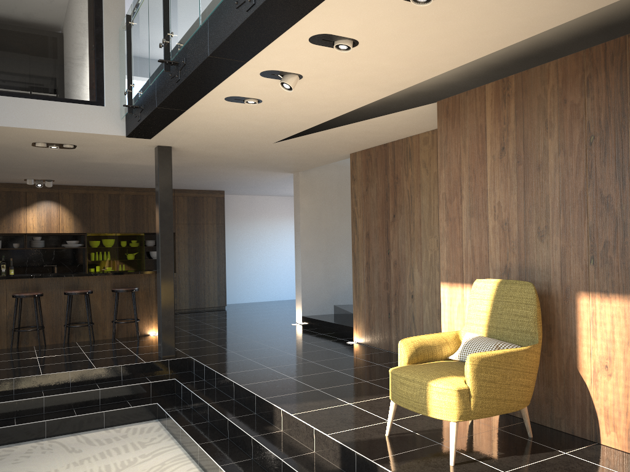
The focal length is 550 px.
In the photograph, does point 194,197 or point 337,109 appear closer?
point 337,109

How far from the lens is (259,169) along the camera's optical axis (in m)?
9.18

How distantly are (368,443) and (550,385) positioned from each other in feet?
4.66

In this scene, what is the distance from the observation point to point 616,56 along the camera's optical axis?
355 cm

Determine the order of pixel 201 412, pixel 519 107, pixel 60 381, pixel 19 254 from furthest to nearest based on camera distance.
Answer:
pixel 19 254 → pixel 60 381 → pixel 201 412 → pixel 519 107

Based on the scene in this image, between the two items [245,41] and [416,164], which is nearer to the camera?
[245,41]

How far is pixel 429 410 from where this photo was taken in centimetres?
350

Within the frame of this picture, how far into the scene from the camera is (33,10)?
25367 mm

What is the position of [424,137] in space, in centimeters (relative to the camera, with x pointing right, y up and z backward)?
(129, 125, -640)

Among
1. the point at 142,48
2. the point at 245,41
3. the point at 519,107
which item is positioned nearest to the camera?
the point at 245,41

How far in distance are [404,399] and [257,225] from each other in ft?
34.2

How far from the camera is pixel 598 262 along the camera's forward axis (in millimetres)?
3675

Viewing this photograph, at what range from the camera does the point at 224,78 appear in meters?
4.18

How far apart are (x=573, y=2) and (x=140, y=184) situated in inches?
366

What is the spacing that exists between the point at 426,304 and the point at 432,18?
386cm

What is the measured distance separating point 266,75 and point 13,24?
27248 mm

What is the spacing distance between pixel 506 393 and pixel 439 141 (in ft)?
7.95

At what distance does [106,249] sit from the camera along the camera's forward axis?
11582 millimetres

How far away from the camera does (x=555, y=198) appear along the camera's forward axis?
3.96m

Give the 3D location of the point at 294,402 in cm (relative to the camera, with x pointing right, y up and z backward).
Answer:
(-18, -141, -482)

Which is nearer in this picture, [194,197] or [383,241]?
[383,241]

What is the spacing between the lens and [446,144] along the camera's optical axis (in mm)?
4927

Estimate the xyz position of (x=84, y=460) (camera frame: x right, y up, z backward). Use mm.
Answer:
(-2108, -1989, -4992)
